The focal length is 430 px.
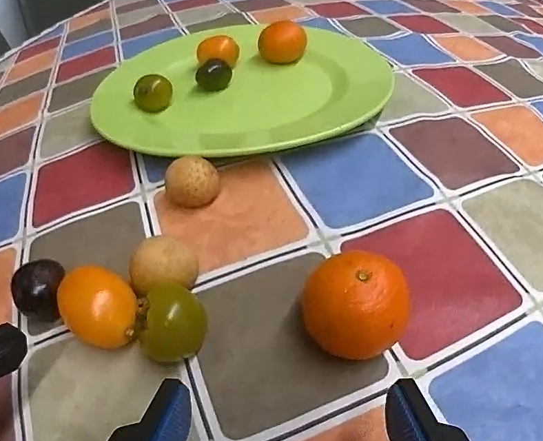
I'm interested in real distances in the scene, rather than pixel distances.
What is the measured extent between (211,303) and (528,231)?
16.8 centimetres

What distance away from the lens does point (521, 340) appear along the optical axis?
0.153 metres

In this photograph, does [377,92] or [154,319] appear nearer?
[154,319]

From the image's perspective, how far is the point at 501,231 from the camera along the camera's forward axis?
0.199m

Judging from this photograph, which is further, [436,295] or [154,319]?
[436,295]

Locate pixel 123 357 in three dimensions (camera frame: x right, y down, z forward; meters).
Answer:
(-0.061, 0.054, 0.159)

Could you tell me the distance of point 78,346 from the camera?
164mm

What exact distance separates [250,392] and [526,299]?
5.16 inches

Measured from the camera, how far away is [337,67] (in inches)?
12.50

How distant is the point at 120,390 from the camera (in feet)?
0.488

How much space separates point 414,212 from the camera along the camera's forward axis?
0.211 meters

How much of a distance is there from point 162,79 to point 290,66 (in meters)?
0.108

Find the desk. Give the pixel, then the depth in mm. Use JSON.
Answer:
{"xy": [523, 382], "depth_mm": 139}

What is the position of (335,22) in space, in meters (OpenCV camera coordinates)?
(0.069, -0.225, 0.439)

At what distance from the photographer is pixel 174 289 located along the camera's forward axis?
153 mm

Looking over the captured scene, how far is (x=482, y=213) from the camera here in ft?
0.685

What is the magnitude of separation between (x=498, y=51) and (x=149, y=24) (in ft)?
1.368

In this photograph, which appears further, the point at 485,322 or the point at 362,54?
the point at 362,54
